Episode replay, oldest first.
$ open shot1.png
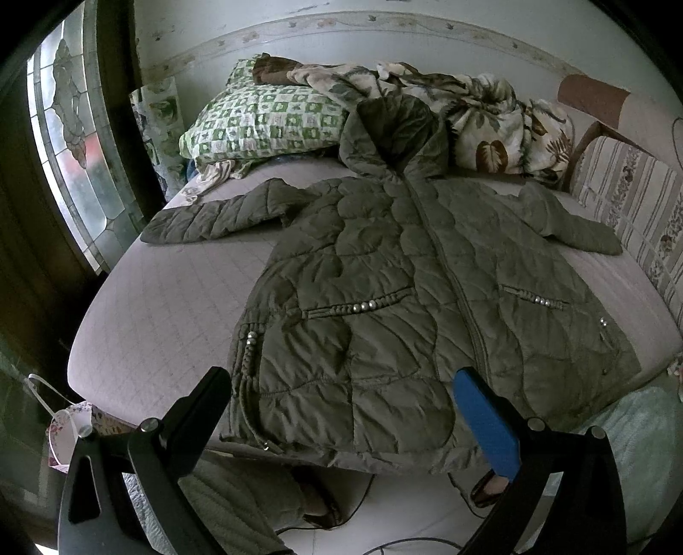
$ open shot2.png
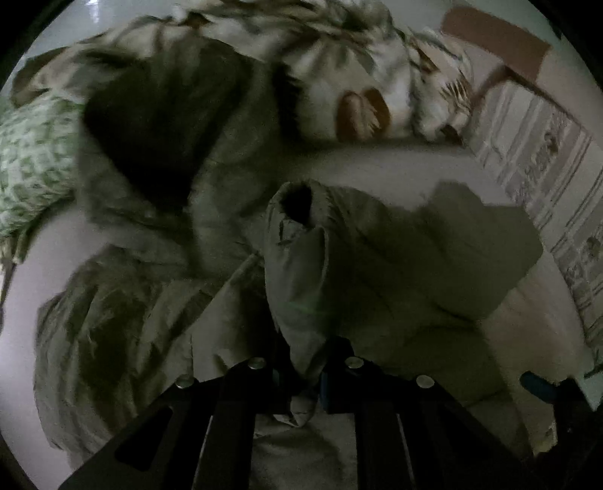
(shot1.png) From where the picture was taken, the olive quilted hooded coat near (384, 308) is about 29.4 cm away.
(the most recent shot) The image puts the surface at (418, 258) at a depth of 22.1 cm.
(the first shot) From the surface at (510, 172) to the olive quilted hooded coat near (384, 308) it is 69.5 cm.
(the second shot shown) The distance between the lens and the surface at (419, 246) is 22.8 cm.
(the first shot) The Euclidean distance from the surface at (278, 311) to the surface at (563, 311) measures 38.1 cm.
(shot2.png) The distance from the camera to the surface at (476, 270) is 20.1 cm.
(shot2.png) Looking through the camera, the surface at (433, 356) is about 17.8 cm away.
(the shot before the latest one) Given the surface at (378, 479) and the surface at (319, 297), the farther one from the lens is the surface at (378, 479).
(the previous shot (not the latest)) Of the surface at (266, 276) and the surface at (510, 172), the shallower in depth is the surface at (266, 276).
